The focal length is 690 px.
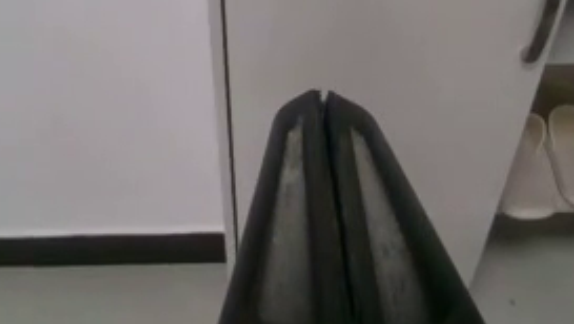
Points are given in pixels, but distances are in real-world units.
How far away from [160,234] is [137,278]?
3.75 inches

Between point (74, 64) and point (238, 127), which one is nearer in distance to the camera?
point (238, 127)

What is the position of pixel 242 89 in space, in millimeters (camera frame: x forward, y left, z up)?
(590, 39, 62)

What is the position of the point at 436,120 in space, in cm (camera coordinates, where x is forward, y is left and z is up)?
(63.5, -13.5, 3.8)

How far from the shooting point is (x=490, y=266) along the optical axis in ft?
3.534

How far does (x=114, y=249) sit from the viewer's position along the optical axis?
1203 millimetres

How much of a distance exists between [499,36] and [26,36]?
621mm

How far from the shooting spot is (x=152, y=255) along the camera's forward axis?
1224 mm

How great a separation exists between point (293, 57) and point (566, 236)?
0.739m

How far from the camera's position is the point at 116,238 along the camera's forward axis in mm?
1187

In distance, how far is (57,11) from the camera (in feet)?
2.879

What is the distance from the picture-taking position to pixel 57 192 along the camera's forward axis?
3.659 feet

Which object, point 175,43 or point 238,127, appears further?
point 175,43

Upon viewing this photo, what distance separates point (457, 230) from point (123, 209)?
0.613 m

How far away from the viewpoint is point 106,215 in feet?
3.805

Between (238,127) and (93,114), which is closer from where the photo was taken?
(238,127)

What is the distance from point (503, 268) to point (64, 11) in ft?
2.457

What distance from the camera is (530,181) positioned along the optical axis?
87.3cm

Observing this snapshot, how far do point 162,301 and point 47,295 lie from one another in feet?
0.664

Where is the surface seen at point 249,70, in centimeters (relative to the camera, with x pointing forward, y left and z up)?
(57.5, 3.3, 7.7)

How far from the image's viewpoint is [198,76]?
0.935 m
